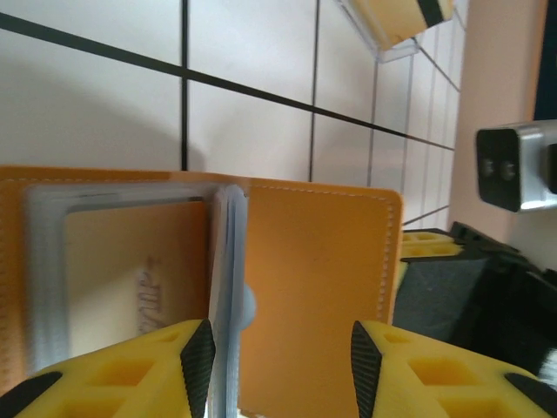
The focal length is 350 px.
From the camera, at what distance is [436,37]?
433 millimetres

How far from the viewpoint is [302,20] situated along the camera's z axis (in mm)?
195

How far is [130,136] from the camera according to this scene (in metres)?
0.12

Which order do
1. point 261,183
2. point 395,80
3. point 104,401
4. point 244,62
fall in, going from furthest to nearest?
1. point 395,80
2. point 244,62
3. point 261,183
4. point 104,401

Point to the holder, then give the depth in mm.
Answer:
[313, 279], 132 mm

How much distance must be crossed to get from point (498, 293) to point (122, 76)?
18.3 centimetres

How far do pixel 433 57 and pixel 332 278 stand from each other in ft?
1.36

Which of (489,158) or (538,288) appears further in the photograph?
(489,158)

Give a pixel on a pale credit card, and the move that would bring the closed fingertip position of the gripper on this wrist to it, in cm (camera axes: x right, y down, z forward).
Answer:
(130, 262), offset (-5.0, -1.7, 2.1)

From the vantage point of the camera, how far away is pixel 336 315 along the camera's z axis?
0.13 meters

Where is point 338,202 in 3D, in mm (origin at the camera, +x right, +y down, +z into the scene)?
(22, -3, 124)

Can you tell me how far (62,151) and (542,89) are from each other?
2.407 feet

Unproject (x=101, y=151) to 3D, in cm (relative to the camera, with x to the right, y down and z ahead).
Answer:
(-5.8, -2.0, 11.2)

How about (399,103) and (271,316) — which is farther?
(399,103)

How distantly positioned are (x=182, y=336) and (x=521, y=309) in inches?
6.09

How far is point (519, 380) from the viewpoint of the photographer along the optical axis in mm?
61

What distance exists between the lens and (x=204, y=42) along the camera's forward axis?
0.14 metres

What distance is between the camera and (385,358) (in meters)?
0.07

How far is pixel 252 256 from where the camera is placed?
14.1 cm
